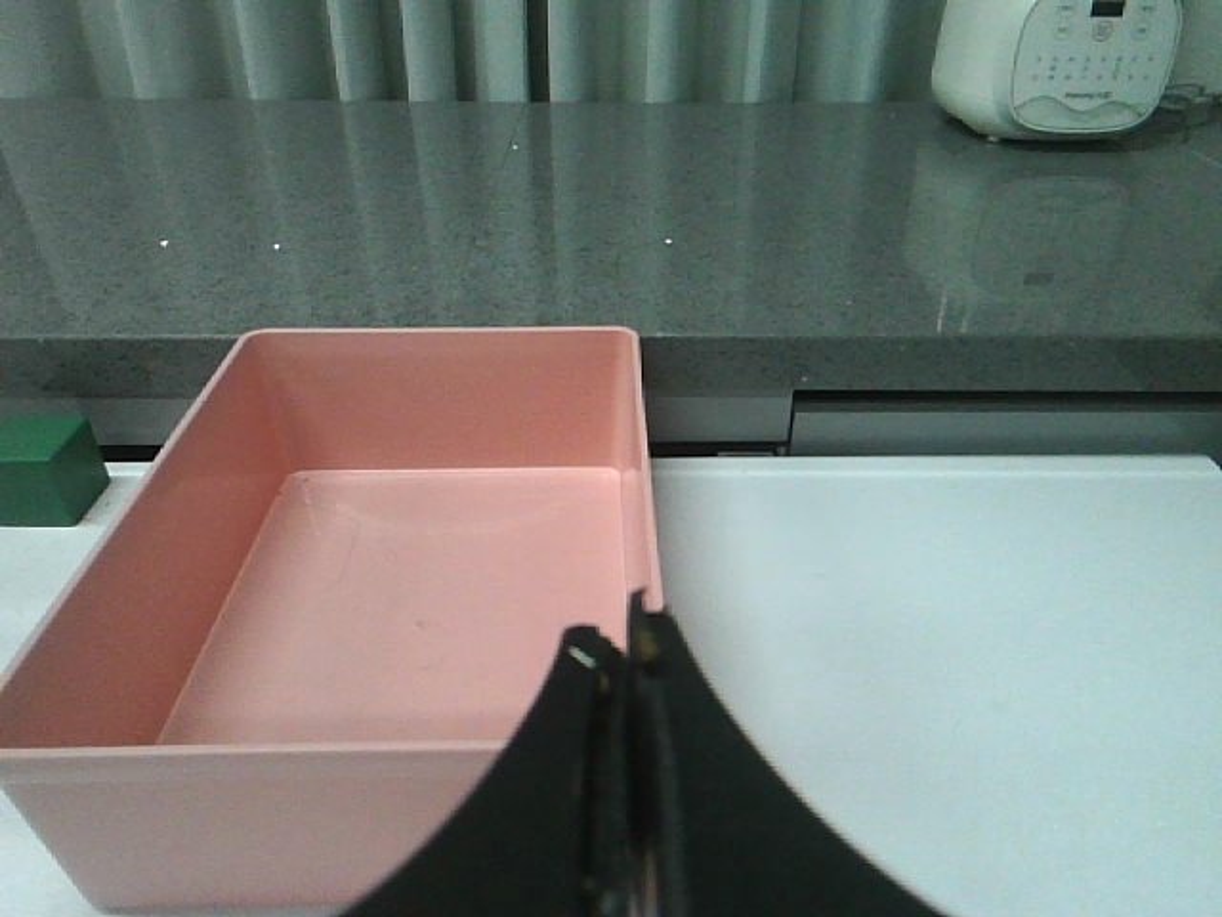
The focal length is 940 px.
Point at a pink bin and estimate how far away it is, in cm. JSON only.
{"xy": [294, 654], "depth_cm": 47.9}
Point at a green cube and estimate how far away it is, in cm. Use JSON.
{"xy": [52, 472], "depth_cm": 55.5}
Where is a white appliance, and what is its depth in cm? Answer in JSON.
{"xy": [1024, 67], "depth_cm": 87.2}
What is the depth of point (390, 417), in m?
0.597
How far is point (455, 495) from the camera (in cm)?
59.5
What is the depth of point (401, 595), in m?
0.517
